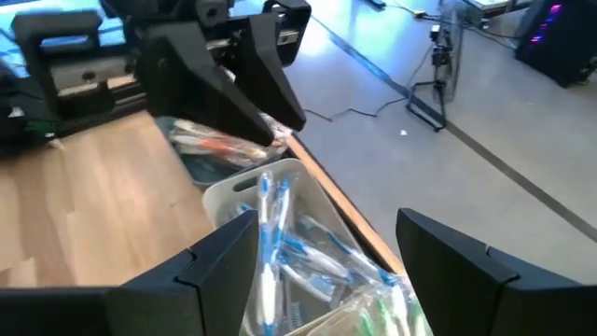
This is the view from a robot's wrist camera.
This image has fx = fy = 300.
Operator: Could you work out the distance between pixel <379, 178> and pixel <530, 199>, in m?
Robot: Around 0.771 meters
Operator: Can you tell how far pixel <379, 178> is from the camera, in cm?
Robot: Around 156.4 centimeters
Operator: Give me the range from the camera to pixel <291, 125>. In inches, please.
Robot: Around 7.6 inches
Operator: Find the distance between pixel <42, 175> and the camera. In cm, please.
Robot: Around 47.8 centimeters
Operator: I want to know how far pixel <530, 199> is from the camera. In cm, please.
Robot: Around 152.2 centimeters
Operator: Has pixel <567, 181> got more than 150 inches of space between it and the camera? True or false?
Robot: False
